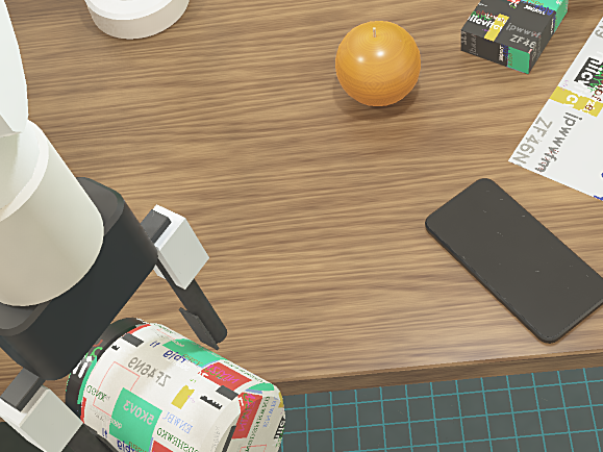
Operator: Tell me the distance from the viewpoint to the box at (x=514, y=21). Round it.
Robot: 99 centimetres
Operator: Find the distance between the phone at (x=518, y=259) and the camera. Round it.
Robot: 88 centimetres
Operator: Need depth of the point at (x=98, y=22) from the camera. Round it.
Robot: 108 centimetres
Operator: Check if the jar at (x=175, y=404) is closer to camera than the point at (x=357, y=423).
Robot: yes
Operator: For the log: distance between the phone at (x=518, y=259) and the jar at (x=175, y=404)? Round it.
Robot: 36 centimetres
